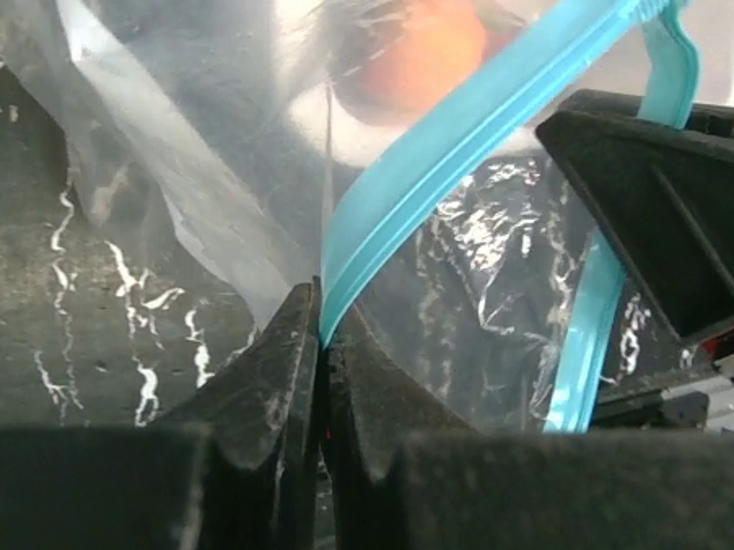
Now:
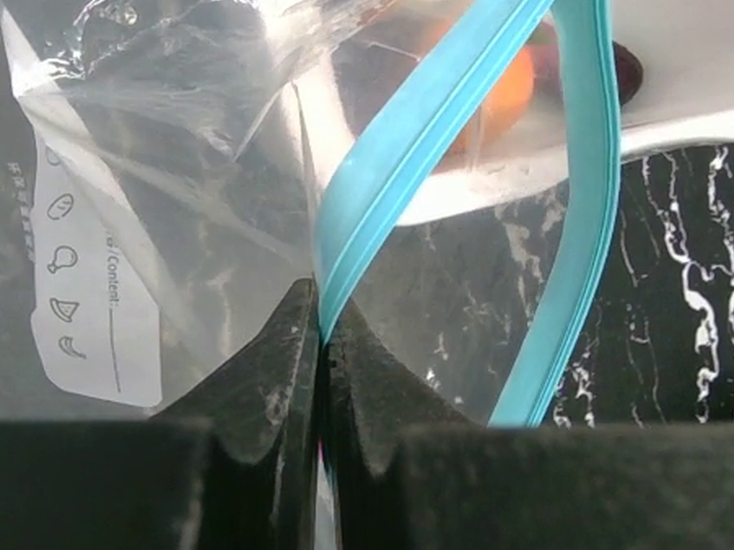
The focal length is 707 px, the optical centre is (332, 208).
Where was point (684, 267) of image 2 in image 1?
[556, 254]
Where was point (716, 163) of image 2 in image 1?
hidden
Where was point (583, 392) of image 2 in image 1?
[446, 342]
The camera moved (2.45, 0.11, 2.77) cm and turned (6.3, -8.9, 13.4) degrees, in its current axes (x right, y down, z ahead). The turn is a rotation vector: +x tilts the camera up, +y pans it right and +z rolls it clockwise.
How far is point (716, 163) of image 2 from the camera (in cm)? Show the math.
Match in image 1: hidden, so can't triangulate
Depth by eye ≈ 51.9 cm
